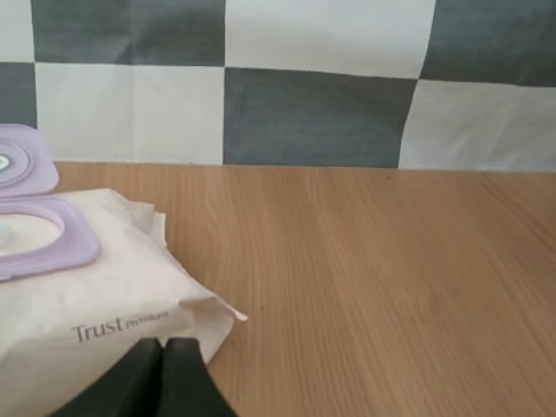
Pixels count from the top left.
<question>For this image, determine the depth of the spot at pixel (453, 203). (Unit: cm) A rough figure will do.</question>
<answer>Its depth is about 43 cm.</answer>
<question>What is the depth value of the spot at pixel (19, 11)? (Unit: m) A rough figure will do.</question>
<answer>Maybe 0.39 m.</answer>
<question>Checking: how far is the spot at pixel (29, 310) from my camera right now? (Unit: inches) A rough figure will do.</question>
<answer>I'd say 7 in.</answer>
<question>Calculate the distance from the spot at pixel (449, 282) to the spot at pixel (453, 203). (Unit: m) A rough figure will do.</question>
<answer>It comes to 0.10 m.</answer>
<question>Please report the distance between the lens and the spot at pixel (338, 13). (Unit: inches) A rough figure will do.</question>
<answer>It's 16 in away.</answer>
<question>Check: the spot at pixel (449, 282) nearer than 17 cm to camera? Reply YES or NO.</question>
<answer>NO</answer>
